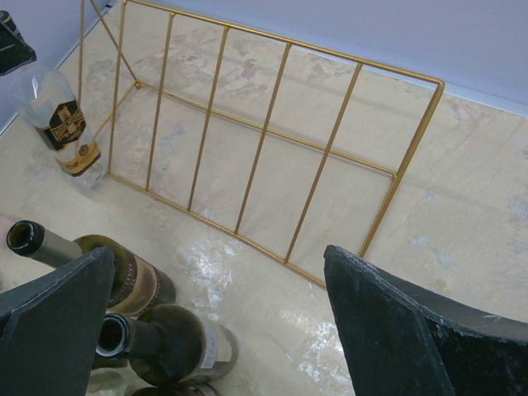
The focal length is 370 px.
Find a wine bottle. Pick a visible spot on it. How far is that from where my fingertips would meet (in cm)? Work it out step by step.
Where the fingertips would meet: at (215, 274), depth ≈ 14.8 cm
Wine bottle: at (179, 347), depth ≈ 32.1 cm
Ahead = object depth − fingertip depth = 32.1 − 14.8 = 17.3 cm
Right of the fingertips ≈ -3.3 cm
Down from the fingertips ≈ 9.5 cm
Distance = √(ahead² + right² + down²) = √(17.3² + (-3.3)² + 9.5²) = 20.0 cm
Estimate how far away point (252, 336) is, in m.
0.506
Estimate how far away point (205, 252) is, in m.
0.567
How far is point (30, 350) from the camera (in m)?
0.068
